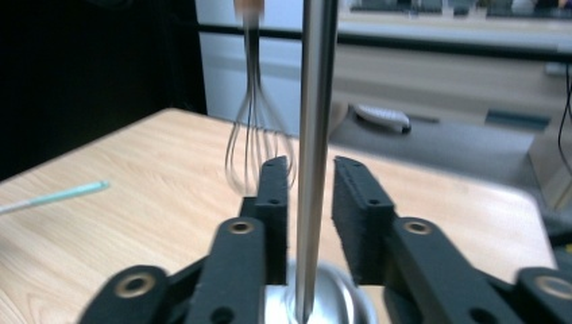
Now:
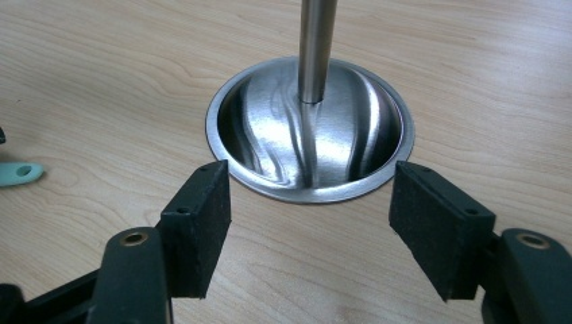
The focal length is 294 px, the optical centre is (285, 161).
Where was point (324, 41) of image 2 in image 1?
[310, 286]
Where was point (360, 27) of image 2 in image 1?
hidden
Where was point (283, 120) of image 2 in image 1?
out of view
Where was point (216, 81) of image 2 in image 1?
hidden
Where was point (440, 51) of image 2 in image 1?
hidden
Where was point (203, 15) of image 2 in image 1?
[232, 212]
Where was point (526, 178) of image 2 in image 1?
out of view
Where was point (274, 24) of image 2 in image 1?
hidden
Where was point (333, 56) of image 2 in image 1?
[324, 257]
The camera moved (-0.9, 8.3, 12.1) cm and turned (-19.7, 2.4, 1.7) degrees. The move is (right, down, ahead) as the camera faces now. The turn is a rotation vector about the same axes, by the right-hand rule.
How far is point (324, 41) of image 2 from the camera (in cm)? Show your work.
In image 1: (310, 286)
Lens distortion: small
With the camera's turn undone = (310, 286) rotated by (19.7, -2.4, -1.7) degrees = (298, 177)
Parallax in y = 177 - 41 = 136 px
Pixels from centre = 177 - 161 = 16 px
Depth = (focal length × move down - pixels from centre × move ahead) / parallax = (294 × 8.3 - 16 × 12.1) / 136 = (2440.2 - 193.6) / 136 = 2246.6 / 136 = 16.5 cm
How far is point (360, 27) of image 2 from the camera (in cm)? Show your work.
In image 1: hidden, so can't triangulate
Depth ≈ 29.3 cm
